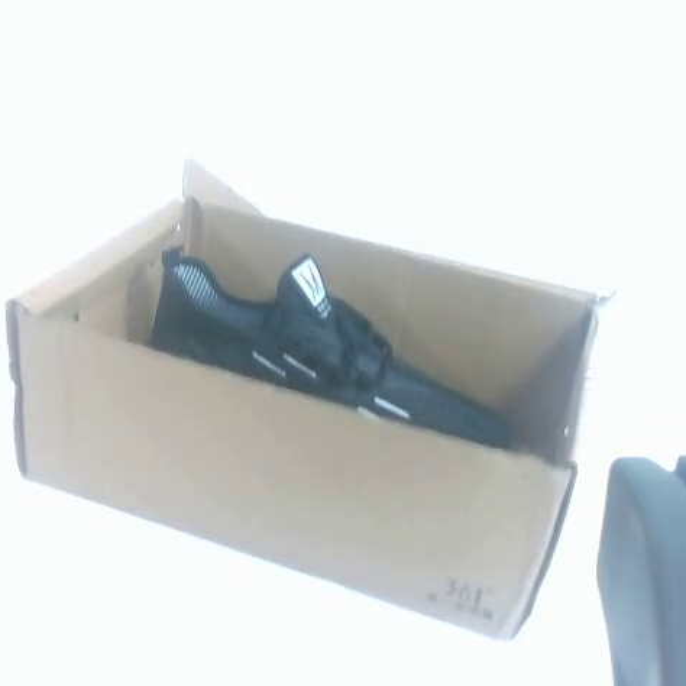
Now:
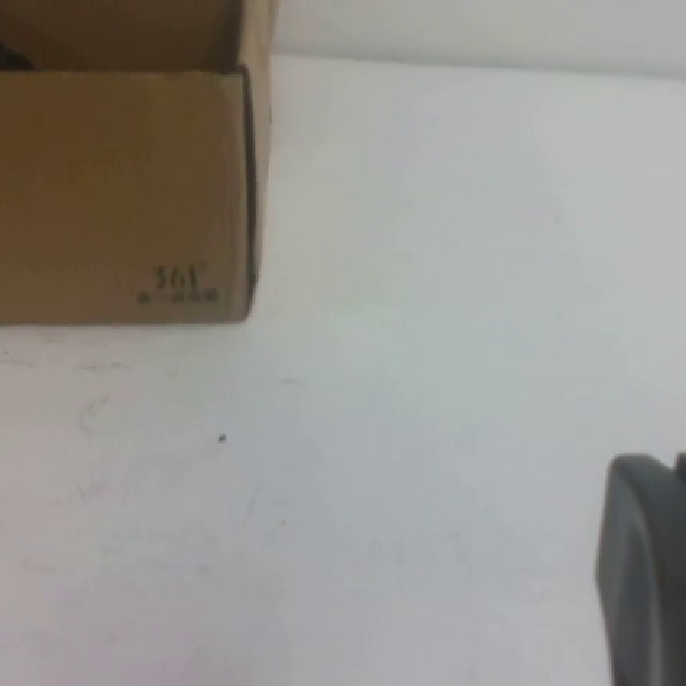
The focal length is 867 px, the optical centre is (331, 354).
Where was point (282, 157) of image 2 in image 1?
hidden
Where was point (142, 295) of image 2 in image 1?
[431, 595]
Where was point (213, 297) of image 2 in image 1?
[489, 616]
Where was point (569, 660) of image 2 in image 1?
out of view
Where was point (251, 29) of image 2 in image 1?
[586, 417]
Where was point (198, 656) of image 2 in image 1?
out of view
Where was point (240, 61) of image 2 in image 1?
[572, 458]
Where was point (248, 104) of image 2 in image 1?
[569, 494]
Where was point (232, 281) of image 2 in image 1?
[509, 611]
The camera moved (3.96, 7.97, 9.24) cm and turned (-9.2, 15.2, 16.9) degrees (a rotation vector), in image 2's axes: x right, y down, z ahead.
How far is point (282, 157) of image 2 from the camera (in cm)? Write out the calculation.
Same point in image 1: hidden, so can't triangulate
Depth by eye ≈ 57.8 cm
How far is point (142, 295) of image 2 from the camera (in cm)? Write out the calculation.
Same point in image 1: (431, 595)
Lens distortion: small
Corrected for the turn = (431, 595) rotated by (9.2, -15.2, -16.9) degrees = (247, 446)
Parallax in y = 446 − 295 = 151 px
Pixels from centre = 446 − 354 = 92 px
Depth = (focal length × move down − pixels from centre × move ahead) ÷ parallax = (867 × 7.97 − 92 × 9.24) ÷ 151 = (6909.99 − 850.08) ÷ 151 = 6059.91 ÷ 151 = 40.1 cm
